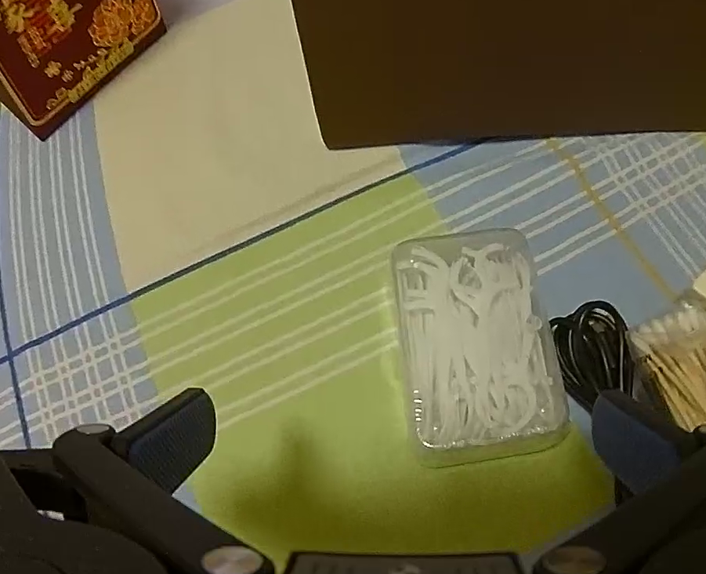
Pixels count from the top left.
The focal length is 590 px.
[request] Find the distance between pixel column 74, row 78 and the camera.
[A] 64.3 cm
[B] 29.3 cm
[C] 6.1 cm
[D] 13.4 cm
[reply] B
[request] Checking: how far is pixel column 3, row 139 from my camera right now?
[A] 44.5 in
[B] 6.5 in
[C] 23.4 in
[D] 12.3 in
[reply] D
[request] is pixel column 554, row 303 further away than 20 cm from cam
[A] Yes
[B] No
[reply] A
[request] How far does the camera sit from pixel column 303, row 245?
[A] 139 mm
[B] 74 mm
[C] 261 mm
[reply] C
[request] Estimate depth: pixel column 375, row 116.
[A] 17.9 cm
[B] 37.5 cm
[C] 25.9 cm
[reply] C
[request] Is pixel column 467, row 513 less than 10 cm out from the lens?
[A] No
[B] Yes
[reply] A
